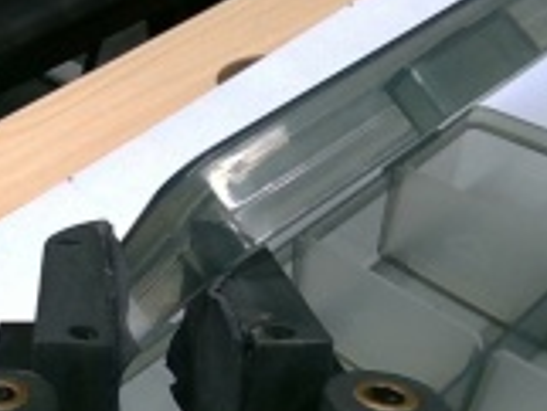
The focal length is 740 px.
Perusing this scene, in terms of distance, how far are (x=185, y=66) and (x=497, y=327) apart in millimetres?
258

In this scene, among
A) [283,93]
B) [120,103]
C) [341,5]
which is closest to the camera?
[283,93]

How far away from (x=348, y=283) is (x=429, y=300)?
0.052 meters

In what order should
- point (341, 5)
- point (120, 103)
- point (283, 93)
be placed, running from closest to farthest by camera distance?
point (283, 93) → point (120, 103) → point (341, 5)

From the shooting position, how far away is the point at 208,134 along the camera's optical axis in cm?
35.5

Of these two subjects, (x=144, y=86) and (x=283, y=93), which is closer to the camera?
(x=283, y=93)

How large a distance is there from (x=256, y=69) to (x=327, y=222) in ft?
0.548

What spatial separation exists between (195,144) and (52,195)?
71mm

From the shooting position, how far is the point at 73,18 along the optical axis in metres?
1.003

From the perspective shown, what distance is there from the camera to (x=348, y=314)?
9.41 inches

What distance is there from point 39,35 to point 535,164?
0.820 m

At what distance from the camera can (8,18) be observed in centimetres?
96.3

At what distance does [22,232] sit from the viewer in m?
0.300

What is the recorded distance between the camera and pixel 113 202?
317 millimetres

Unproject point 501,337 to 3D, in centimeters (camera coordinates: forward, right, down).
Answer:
(21.1, 5.8, 3.6)

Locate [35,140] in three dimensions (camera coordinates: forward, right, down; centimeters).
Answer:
(39.0, -12.8, -3.6)

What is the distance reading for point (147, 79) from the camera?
439mm

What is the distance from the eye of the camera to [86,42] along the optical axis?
104.2 cm

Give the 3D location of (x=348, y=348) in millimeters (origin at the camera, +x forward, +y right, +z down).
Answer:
(248, 23, 47)

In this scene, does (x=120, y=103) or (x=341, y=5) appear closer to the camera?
(x=120, y=103)

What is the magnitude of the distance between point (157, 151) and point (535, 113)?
0.168 meters

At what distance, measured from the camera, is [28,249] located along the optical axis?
29.2 centimetres
